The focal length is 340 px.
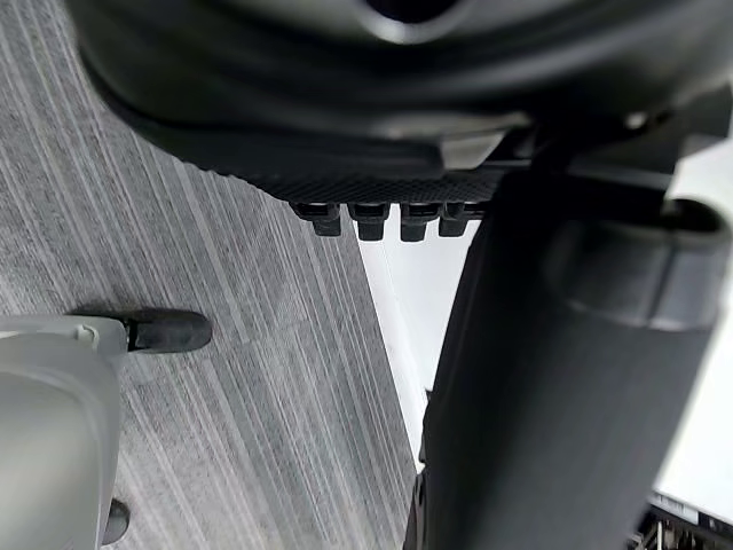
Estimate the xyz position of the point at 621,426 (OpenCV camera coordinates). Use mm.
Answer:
(30, 17, 43)

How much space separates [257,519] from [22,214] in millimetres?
641

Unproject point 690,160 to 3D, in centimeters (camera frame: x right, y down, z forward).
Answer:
(24.1, -10.3, 26.5)

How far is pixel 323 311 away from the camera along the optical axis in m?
0.703

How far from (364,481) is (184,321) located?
0.558m

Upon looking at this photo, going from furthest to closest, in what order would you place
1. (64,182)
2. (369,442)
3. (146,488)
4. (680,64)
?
(369,442), (146,488), (64,182), (680,64)

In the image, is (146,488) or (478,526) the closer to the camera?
(478,526)

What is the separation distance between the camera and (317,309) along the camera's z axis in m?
0.694

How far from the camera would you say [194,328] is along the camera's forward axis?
0.558 meters

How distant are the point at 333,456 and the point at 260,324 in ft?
1.146

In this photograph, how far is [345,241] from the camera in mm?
710

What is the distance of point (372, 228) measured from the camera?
0.547 ft

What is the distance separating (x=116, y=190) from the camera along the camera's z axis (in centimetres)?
49.8

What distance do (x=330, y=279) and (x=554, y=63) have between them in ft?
2.207

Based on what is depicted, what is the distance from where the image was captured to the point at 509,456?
4.5 cm

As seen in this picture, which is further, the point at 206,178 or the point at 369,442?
the point at 369,442

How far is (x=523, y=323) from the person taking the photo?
0.145 feet

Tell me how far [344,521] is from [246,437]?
13.61 inches

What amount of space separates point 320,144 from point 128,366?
63.4 centimetres

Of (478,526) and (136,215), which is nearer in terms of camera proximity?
(478,526)

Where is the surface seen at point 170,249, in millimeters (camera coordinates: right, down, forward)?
(-332, -68, 542)

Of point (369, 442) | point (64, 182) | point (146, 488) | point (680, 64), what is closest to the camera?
point (680, 64)

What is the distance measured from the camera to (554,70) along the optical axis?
41mm
